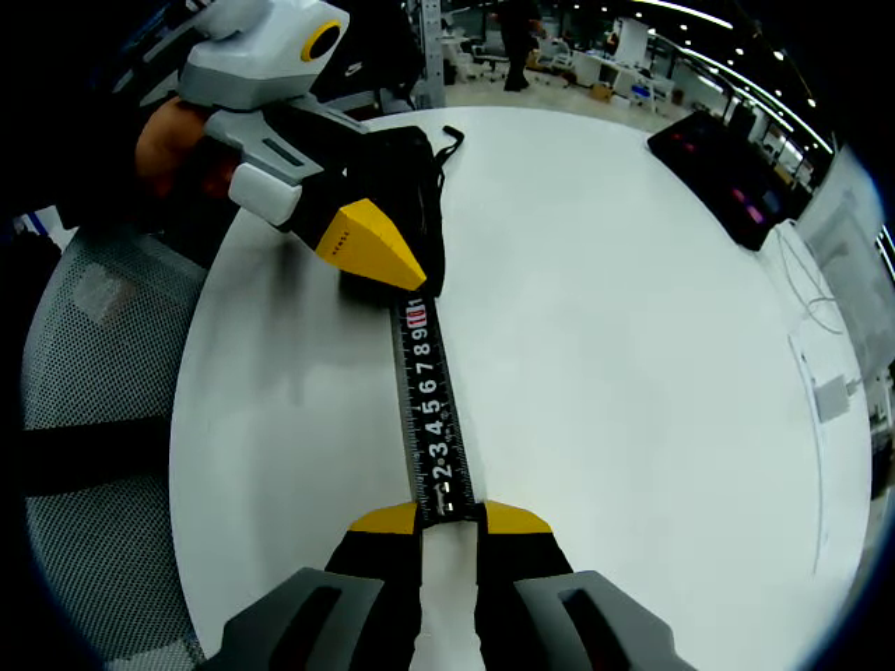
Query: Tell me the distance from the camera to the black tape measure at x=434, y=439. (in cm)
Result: 11.7 cm from the camera.
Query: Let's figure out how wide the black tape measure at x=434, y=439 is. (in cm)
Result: My estimate is 2.2 cm.
